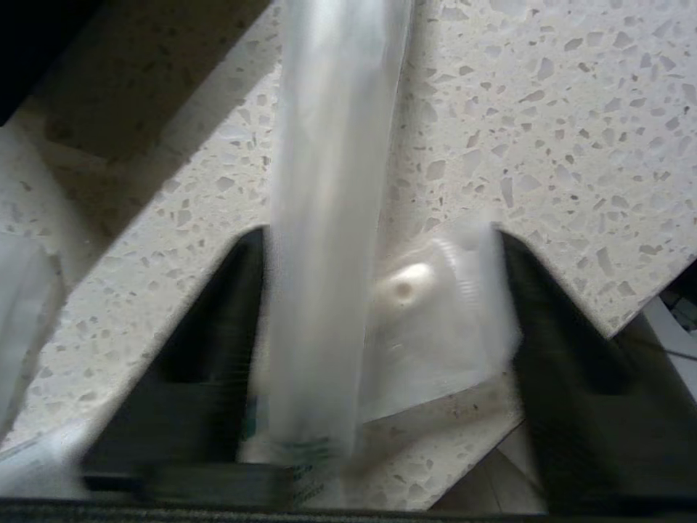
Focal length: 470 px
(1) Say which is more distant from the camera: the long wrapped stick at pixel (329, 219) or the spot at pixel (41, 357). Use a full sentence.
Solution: Between the long wrapped stick at pixel (329, 219) and the spot at pixel (41, 357), the greater distance from the camera belongs to the spot at pixel (41, 357).
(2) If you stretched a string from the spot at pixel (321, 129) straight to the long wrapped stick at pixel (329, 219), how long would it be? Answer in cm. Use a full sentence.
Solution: The straight-line distance between the spot at pixel (321, 129) and the long wrapped stick at pixel (329, 219) is 2 cm.
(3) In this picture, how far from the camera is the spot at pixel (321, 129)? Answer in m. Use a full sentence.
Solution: From the lens, the spot at pixel (321, 129) is about 0.12 m away.
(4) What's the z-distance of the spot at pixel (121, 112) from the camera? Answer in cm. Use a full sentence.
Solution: From the viewpoint of this photo, the spot at pixel (121, 112) is 14 cm away.
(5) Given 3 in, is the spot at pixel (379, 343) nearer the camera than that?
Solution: no
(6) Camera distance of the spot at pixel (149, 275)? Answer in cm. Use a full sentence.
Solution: The spot at pixel (149, 275) is at a depth of 14 cm.
